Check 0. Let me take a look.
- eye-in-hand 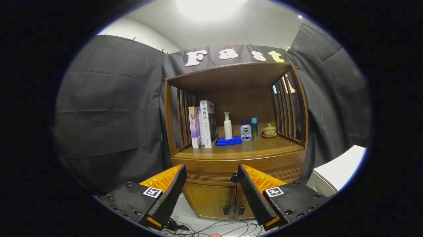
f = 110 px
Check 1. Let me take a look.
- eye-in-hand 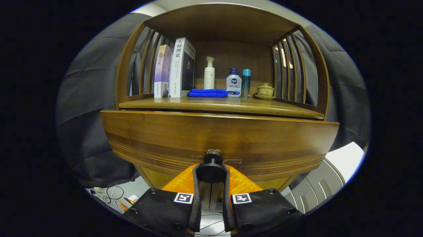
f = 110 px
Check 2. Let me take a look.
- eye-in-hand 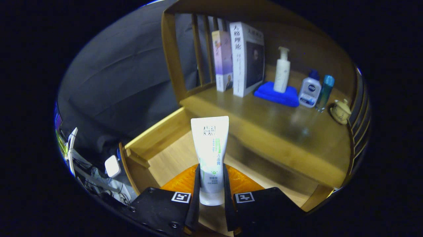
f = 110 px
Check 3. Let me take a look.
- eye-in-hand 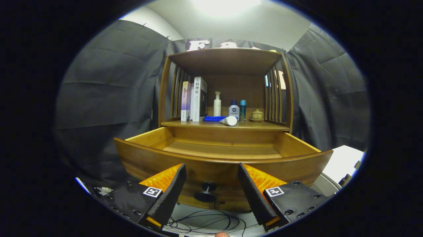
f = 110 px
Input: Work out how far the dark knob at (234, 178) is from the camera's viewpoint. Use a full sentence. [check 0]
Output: The z-distance from the camera to the dark knob at (234, 178) is 31.5 centimeters.
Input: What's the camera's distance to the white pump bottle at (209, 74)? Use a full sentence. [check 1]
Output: The scene depth at the white pump bottle at (209, 74) is 38.9 centimeters.
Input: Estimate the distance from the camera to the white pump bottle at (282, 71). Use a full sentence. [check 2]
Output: Seen from the camera, the white pump bottle at (282, 71) lies at a depth of 23.9 centimeters.
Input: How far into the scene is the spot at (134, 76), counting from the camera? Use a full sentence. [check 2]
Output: Seen from the camera, the spot at (134, 76) lies at a depth of 53.2 centimeters.
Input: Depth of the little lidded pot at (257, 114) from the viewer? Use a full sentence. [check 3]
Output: The little lidded pot at (257, 114) has a depth from the camera of 60.9 centimeters.
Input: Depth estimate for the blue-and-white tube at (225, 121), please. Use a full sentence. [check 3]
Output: The camera is separated from the blue-and-white tube at (225, 121) by 40.2 centimeters.
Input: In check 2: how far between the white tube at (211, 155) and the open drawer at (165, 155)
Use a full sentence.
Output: The estimated distance from the open drawer at (165, 155) to the white tube at (211, 155) is 24.5 centimeters.
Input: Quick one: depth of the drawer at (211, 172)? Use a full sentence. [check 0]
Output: From where the picture was taken, the drawer at (211, 172) is about 36.6 centimeters away.
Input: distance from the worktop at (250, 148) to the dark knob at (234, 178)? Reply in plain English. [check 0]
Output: Straight-line distance, the worktop at (250, 148) to the dark knob at (234, 178): 17.2 centimeters.
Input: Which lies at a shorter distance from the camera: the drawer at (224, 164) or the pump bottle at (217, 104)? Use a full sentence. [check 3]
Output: From the camera's viewpoint, the closer of the drawer at (224, 164) and the pump bottle at (217, 104) is the drawer.
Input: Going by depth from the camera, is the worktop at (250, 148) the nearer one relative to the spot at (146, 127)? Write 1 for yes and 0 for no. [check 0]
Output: 1
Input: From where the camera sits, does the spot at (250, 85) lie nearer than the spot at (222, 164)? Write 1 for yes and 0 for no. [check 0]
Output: 0
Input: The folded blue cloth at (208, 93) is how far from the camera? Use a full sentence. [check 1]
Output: The folded blue cloth at (208, 93) has a depth from the camera of 35.6 centimeters.
